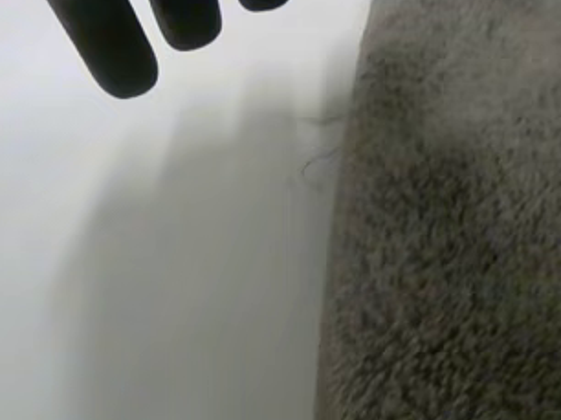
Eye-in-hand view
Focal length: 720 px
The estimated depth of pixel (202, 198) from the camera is 232 millimetres.
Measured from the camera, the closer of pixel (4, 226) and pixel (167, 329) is pixel (167, 329).
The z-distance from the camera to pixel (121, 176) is 248 millimetres.
